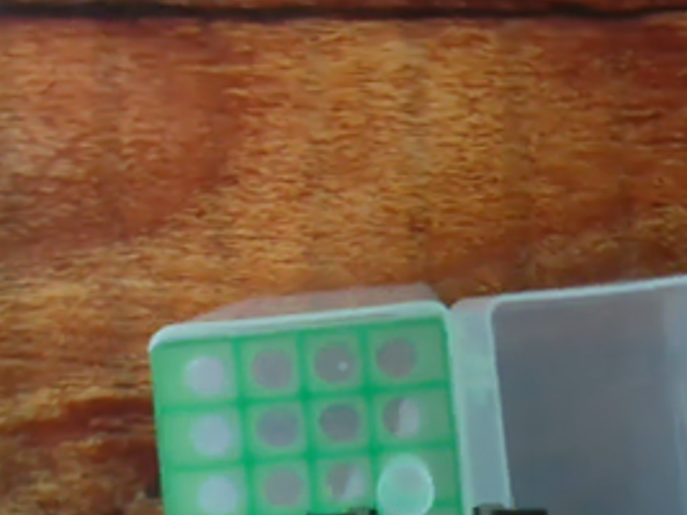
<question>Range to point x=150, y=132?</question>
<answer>Roughly 46.5 cm.</answer>
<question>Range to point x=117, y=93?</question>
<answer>Roughly 46.5 cm.</answer>
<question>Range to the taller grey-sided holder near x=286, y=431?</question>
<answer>Roughly 33.1 cm.</answer>
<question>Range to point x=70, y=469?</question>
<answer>Roughly 47.5 cm.</answer>
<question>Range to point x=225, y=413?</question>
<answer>Roughly 33.3 cm.</answer>
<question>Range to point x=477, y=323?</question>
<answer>Roughly 33.5 cm.</answer>
